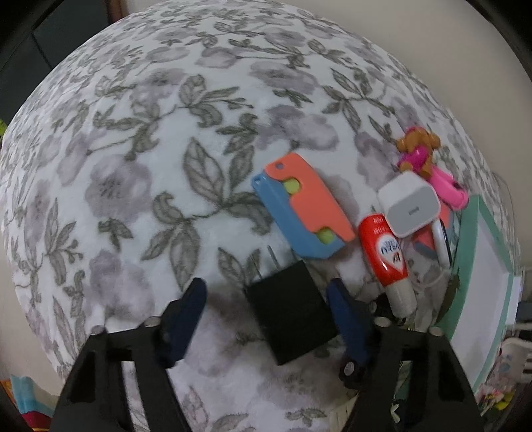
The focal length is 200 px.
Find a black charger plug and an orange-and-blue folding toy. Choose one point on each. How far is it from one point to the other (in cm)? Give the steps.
Black charger plug: at (289, 319), depth ≈ 11.1 cm
Orange-and-blue folding toy: at (299, 209), depth ≈ 12.0 cm
Offset across the image ≈ 6.5 cm
Depth offset = 12.0 − 11.1 = 0.9 cm
Distance = √(offset across the image² + depth offset²) = √(6.5² + 0.9²) = 6.6 cm
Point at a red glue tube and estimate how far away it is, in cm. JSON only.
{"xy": [386, 253], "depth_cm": 12.4}
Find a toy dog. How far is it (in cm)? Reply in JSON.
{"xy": [416, 150], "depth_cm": 14.1}
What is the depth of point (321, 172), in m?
0.15
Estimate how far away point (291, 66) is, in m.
0.18
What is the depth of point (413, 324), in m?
0.12
